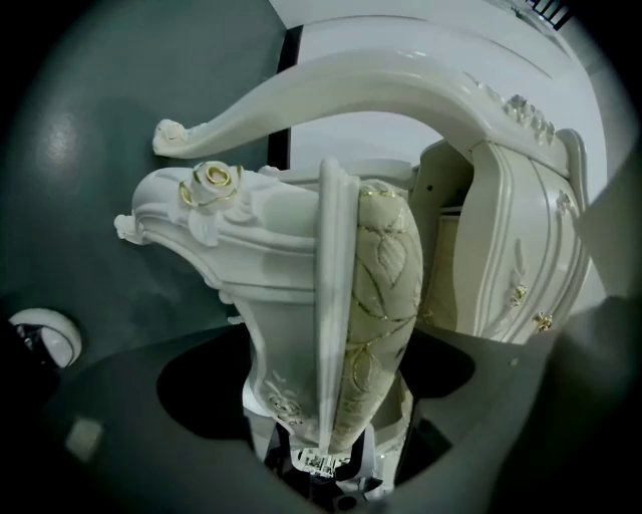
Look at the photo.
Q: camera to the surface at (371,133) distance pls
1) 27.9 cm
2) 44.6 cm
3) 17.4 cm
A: 2
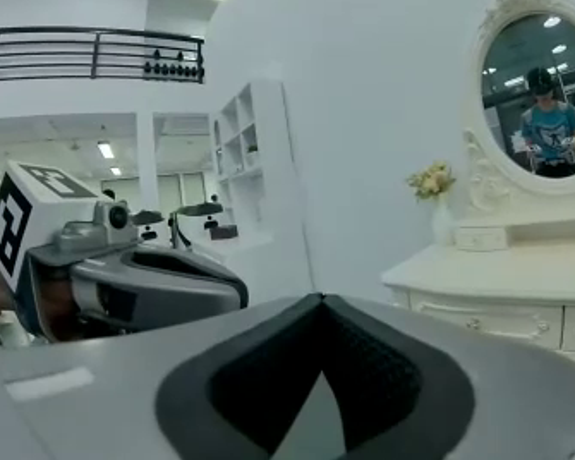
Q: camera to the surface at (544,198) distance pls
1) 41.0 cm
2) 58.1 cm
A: 2
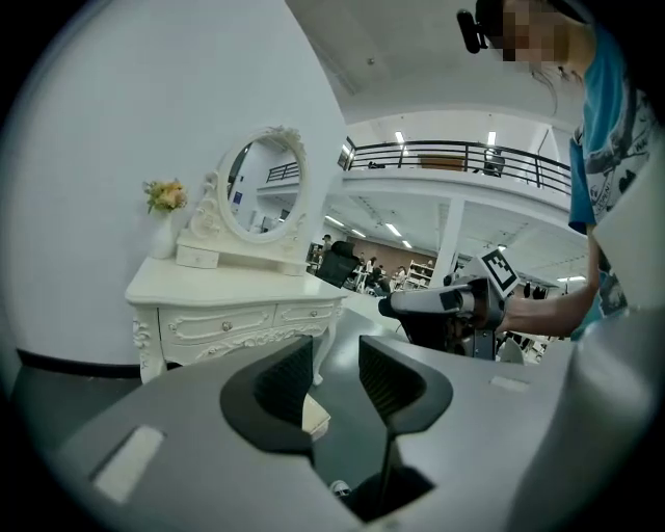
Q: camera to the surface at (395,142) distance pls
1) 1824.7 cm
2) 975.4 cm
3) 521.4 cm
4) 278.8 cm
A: 4
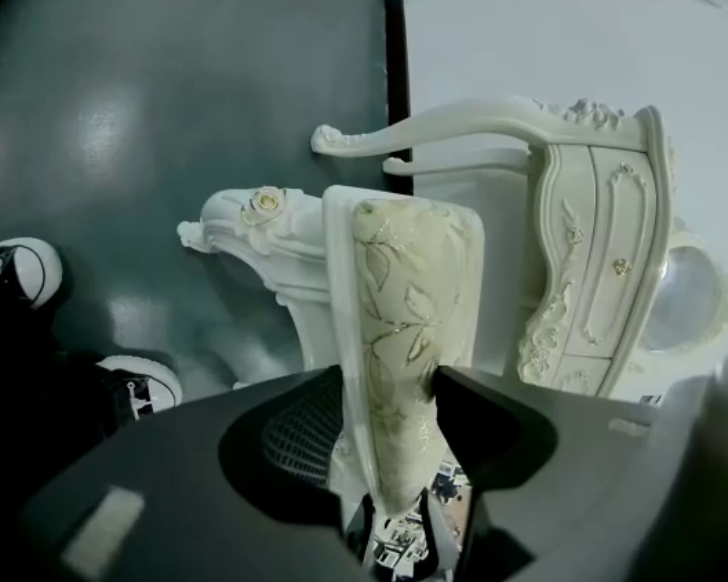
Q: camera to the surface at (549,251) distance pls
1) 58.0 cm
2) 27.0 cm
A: 2
